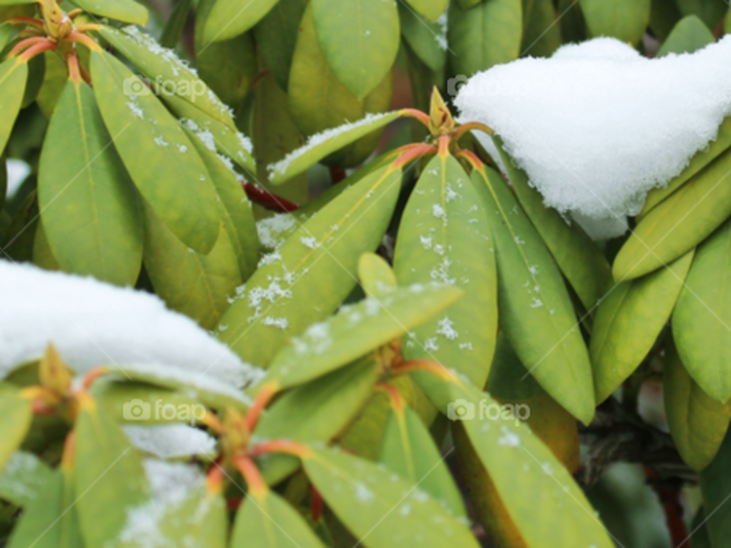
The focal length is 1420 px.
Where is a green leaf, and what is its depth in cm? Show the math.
Position in the image: (537, 302)
Edges: (485, 169), (582, 422)
Size in pixels = √((582 - 485)² + (422 - 169)²) = 271 px
Real size ≈ 10.0 cm
Distance from the camera = focal length × real size / size in pixels = 1420 × 10.0 / 271 = 52.4 cm
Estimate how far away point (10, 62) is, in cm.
52.4
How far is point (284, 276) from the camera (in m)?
0.525
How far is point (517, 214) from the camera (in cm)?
54.4
